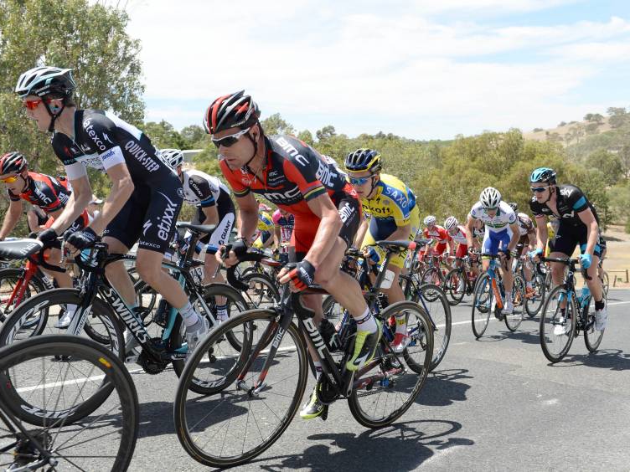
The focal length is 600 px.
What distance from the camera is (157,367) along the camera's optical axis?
15.5 ft

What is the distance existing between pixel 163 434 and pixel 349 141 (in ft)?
222

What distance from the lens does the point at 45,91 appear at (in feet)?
15.0

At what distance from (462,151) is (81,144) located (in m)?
65.3

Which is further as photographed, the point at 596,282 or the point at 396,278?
the point at 596,282

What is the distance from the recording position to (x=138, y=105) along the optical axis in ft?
79.9

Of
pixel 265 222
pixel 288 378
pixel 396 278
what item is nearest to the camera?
pixel 288 378

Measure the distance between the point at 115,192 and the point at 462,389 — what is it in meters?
3.58

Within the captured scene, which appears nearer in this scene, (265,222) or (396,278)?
(396,278)

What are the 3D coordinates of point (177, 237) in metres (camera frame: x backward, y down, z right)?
(-7.85, 0.02, -1.79)

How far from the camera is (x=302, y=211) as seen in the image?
450 cm

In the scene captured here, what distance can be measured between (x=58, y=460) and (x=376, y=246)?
12.1 feet

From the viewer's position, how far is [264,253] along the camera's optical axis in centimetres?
386

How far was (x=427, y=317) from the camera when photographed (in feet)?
16.3

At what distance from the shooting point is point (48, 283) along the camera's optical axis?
6733 millimetres

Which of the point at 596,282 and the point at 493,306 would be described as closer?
the point at 596,282

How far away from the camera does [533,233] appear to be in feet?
47.5

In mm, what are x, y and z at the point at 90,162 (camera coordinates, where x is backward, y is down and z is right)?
(-4916, -596, -1826)

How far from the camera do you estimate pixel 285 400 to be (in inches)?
158

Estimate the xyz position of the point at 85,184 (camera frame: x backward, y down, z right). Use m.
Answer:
(-5.01, -0.43, -1.90)

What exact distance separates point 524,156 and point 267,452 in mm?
65844

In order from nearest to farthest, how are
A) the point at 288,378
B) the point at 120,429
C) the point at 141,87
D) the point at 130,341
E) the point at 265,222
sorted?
the point at 120,429 < the point at 288,378 < the point at 130,341 < the point at 265,222 < the point at 141,87

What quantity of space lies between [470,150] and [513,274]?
196ft
